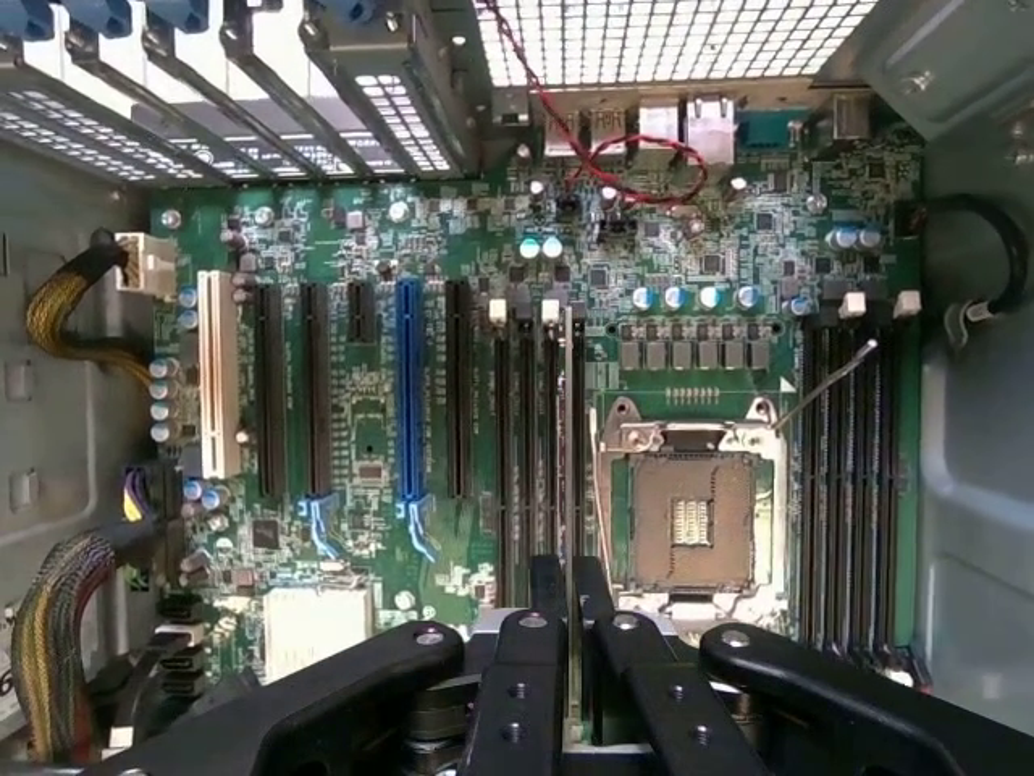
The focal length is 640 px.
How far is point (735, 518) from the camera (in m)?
0.263
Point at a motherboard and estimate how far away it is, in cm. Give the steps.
Position in the image: (425, 387)
Edges: (153, 424), (918, 389)
Size in the image = √((918 − 153)² + (424 − 389)²) = 766 px
Real size ≈ 32.0 cm
Depth = focal length × real size ÷ size in the image = 640 × 32.0 ÷ 766 = 26.7 cm
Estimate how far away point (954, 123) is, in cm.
19.4
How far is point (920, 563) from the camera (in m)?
0.258
